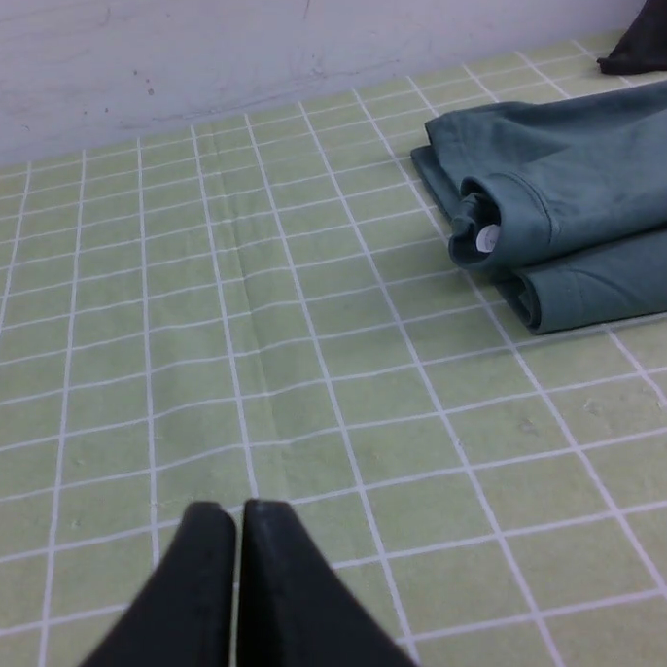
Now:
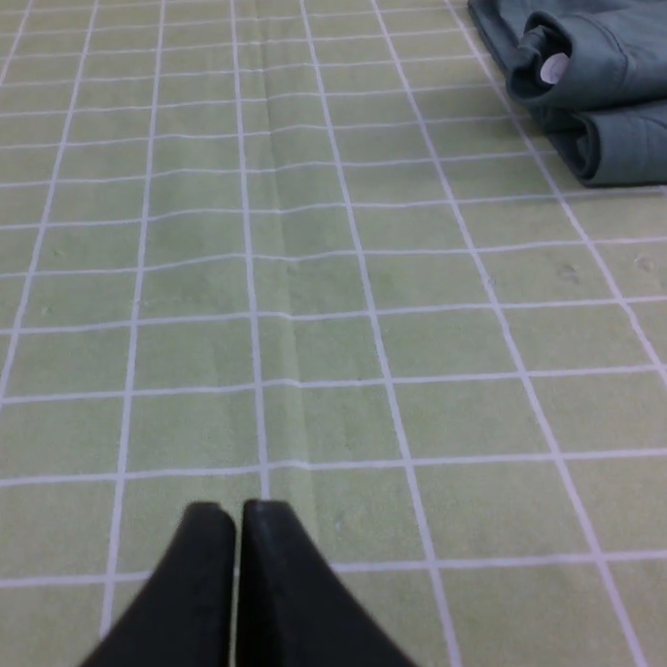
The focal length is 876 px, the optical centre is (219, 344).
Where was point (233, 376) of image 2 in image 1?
hidden
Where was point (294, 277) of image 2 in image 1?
[288, 461]
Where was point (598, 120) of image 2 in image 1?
[533, 277]
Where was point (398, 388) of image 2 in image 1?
[392, 563]
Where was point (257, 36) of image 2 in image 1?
[227, 214]
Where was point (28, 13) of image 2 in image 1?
[21, 215]
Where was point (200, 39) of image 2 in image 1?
[178, 223]
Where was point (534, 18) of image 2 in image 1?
[467, 184]
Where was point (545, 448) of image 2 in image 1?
[526, 608]
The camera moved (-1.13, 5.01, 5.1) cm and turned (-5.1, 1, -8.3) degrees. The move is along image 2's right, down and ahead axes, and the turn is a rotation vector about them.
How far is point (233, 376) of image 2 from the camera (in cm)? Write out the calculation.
In image 1: hidden, so can't triangulate
Depth: about 32.1 cm
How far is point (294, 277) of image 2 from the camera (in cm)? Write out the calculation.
In image 1: (288, 461)
Lens distortion: small
With the camera's turn undone = (288, 461) rotated by (5.1, -1, 8.3) degrees = (260, 390)
Parallax in y = 390 - 277 = 113 px
Pixels from centre = 390 - 344 = 46 px
Depth = (focal length * move down - pixels from centre * move ahead) / parallax = (876 * 5.01 - 46 * 5.1) / 113 = (4388.76 - 234.6) / 113 = 4154.16 / 113 = 36.8 cm
